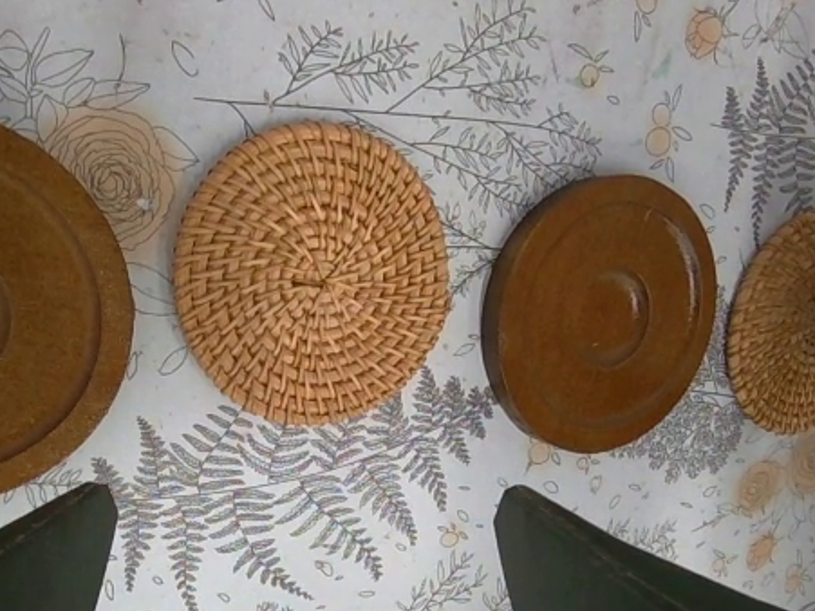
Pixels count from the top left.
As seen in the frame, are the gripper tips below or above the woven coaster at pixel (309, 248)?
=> In the frame, the gripper tips are below the woven coaster at pixel (309, 248).
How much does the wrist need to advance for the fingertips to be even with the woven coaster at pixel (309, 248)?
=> Around 10.6 cm forward.
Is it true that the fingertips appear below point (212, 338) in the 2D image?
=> Yes.
